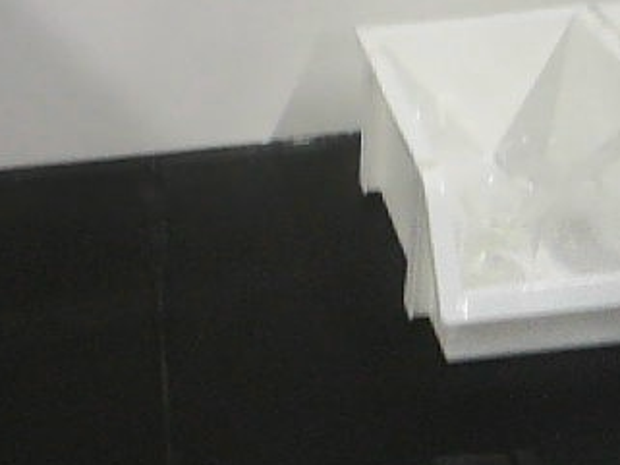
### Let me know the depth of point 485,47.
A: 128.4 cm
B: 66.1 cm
B: 66.1 cm

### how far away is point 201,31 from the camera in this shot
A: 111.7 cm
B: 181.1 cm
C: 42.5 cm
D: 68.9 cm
D: 68.9 cm

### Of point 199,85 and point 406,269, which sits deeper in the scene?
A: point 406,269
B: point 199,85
B: point 199,85

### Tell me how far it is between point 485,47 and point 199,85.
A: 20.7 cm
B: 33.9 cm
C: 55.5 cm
A: 20.7 cm

